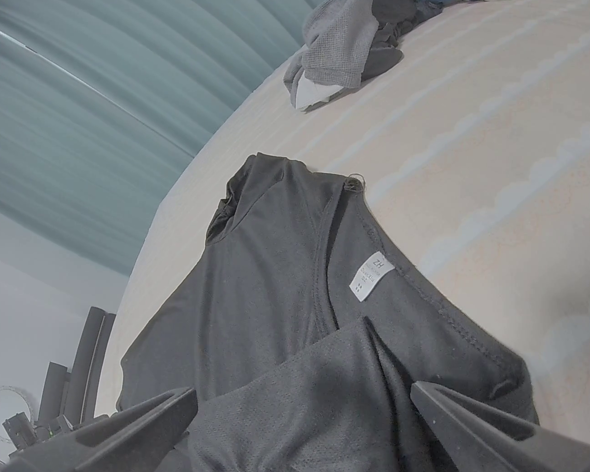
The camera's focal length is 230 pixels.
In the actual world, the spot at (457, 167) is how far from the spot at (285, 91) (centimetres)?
Best guess: 58 cm.
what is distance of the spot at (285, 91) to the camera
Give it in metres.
About 0.59 m from the camera.
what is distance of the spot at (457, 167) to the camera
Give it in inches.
About 6 in from the camera.
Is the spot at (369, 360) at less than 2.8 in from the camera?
no
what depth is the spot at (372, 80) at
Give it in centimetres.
Close to 30 cm.
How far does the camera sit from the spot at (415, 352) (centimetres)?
10 cm or so.
